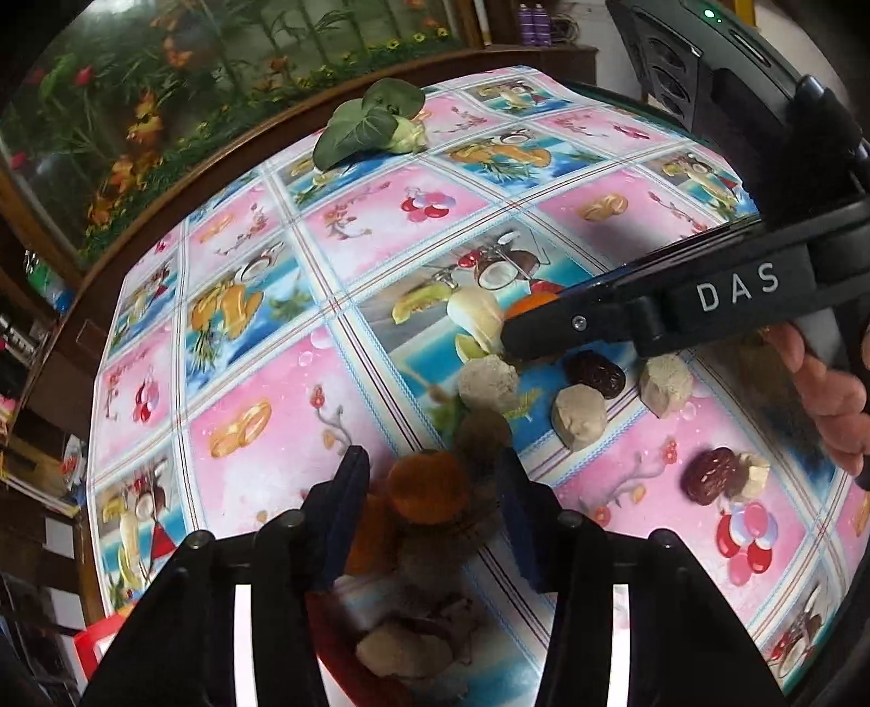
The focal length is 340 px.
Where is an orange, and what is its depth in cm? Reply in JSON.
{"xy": [430, 492], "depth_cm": 11.1}
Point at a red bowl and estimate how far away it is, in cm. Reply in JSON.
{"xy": [332, 647], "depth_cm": 10.4}
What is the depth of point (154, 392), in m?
0.210
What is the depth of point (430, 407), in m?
0.157
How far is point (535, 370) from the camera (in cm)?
15.4
